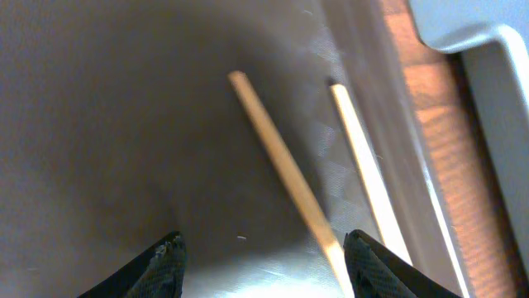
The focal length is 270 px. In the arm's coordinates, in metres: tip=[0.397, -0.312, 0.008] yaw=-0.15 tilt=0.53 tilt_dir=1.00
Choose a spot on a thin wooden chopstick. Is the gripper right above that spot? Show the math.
Thin wooden chopstick: pixel (296, 185)
Where the gripper would land: (257, 235)
Error right in the image ~ 0.015 m
Error up in the image ~ 0.019 m
Image right, in the arm's axes = (cos(yaw), sin(yaw)) = (cos(-0.15), sin(-0.15)) = (0.989, -0.149)
Image up, in the arm's axes = (-sin(yaw), cos(yaw)) = (0.149, 0.989)
Move = error right * image right + error up * image up = 0.015 * (0.989, -0.149) + 0.019 * (0.149, 0.989) = (0.018, 0.017) m
Target = tip + move = (0.397, -0.312) + (0.018, 0.017) = (0.415, -0.295) m
Distance to move = sqrt(0.018**2 + 0.017**2) = 0.025 m
Lined up (within 0.02 m)? 0.025 >= 0.02, so no
